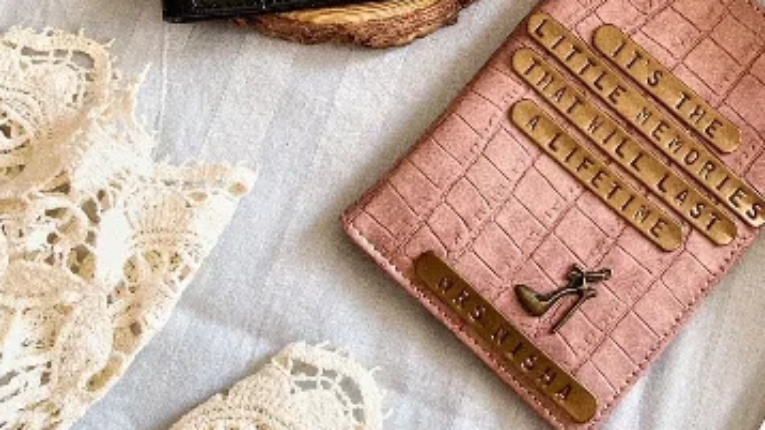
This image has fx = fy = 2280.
### Guess how far the pink passport cover at (x=560, y=215) is from the lens. In cm, please. Roughly is fine. Tell me briefly.
Roughly 73 centimeters from the viewpoint.

### Give the depth of the engraved gold plate at (x=646, y=123) relative to the camera. In cm, please. Roughly is fine. Tell me briefly.
Looks like 74 centimeters.

### From this vantage point, how far off is point (x=3, y=39) in cm? Roughly is fine. Tell me briefly.
Somewhere near 74 centimeters.

### Tell me how far into the scene point (x=691, y=306) sits, measured from the camera. In cm, please. Roughly is fine. Answer in a sentence.
I'd say 73 centimeters.

### Depth estimate for point (x=152, y=311), please. In cm, please. Roughly is fine. Tell me briefly.
About 71 centimeters.

